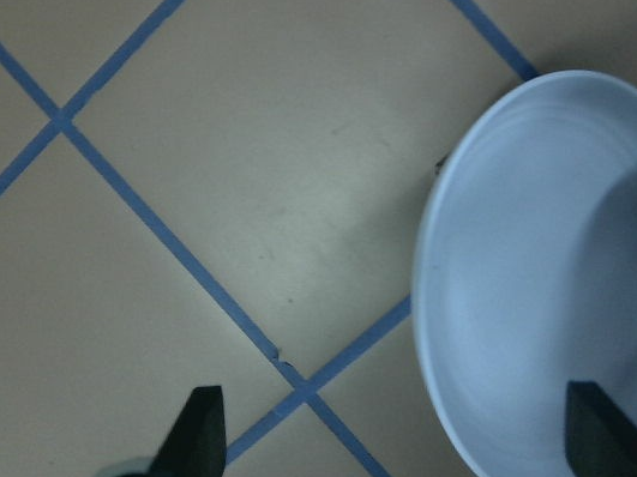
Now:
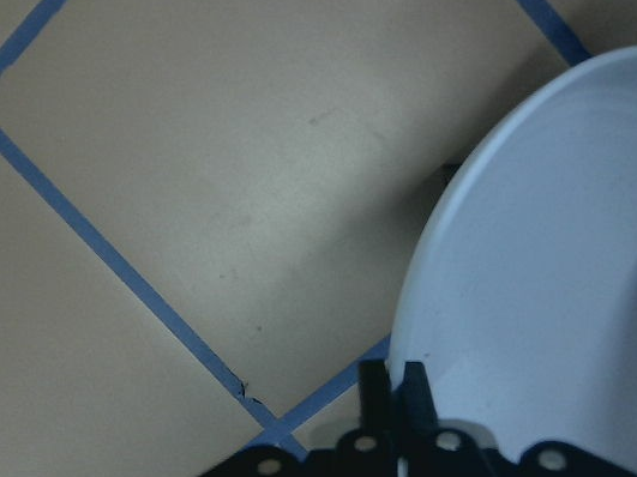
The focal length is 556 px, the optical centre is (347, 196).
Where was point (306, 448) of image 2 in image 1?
[329, 406]
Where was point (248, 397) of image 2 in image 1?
[281, 361]
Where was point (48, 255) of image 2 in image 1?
[120, 243]
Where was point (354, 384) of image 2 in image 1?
[368, 348]
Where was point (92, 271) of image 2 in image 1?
[156, 255]
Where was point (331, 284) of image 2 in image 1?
[349, 262]
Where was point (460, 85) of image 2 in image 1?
[447, 102]
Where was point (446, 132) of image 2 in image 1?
[438, 138]
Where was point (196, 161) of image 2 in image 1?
[242, 164]
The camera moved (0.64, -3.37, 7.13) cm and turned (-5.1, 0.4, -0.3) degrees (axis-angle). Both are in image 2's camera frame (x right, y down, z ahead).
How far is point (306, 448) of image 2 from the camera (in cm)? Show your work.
Match in image 1: (329, 406)
Lens distortion: small
Corrected for the turn = (329, 406) rotated by (5.1, -0.4, 0.3) degrees = (325, 351)
Disparity in y = 351 - 448 = -97 px
Pixels from centre = 351 - 196 = 155 px
Depth = (focal length · move down - pixels from centre · move ahead) / disparity = (556 · (-3.37) - 155 · 7.13) / (-97) = (-1873.72 - 1105.15) / (-97) = -2978.87 / (-97) = 30.7 cm
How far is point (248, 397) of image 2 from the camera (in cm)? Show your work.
Match in image 1: (281, 361)
Lens distortion: small
Corrected for the turn = (281, 361) rotated by (5.1, -0.4, 0.3) degrees = (278, 308)
Disparity in y = 308 - 397 = -89 px
Pixels from centre = 308 - 196 = 112 px
Depth = (focal length · move down - pixels from centre · move ahead) / disparity = (556 · (-3.37) - 112 · 7.13) / (-89) = (-1873.72 - 798.56) / (-89) = -2672.28 / (-89) = 30.0 cm
